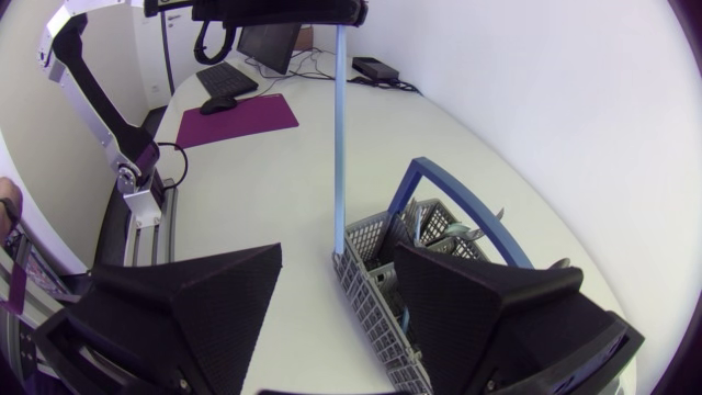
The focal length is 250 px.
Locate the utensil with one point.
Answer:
[341, 144]

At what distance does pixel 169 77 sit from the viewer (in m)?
2.028

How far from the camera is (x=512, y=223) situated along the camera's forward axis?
46.9 centimetres

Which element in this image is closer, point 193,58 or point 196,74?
point 196,74

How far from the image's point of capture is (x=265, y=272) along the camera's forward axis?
0.091 meters

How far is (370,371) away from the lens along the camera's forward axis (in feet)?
0.833

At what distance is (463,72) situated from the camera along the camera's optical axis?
73.9cm

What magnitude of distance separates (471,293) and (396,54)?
1.206 meters

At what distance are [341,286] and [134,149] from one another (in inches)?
14.79

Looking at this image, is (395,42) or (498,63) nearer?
(498,63)

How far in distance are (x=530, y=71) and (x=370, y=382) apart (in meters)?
0.806

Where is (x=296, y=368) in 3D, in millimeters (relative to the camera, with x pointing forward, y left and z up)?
(249, 56, -231)

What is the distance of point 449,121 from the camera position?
805 mm

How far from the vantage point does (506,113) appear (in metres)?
0.630

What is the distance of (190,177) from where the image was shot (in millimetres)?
480

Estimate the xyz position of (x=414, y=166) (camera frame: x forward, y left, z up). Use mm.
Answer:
(243, -73, 19)

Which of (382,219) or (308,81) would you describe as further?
(308,81)

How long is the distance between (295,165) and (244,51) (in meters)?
0.949

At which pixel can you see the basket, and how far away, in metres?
(384, 302), 0.218 metres
